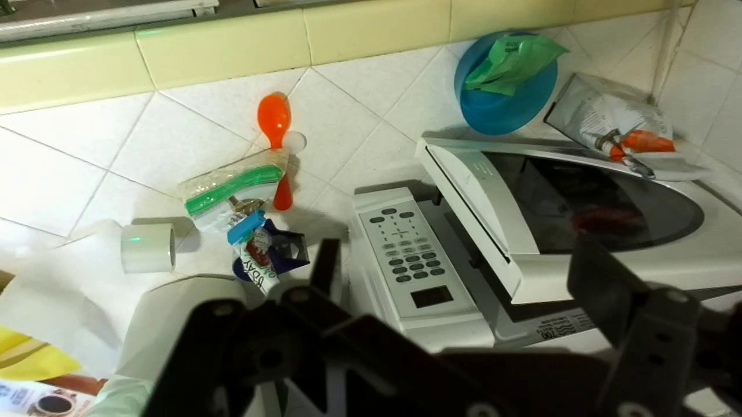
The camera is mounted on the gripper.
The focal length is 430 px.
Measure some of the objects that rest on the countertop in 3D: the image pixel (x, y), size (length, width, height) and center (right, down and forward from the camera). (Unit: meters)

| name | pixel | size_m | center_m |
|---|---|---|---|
| paper towel roll | [145, 248] | [0.052, 0.039, 0.057] | [-0.257, 0.041, 0.496] |

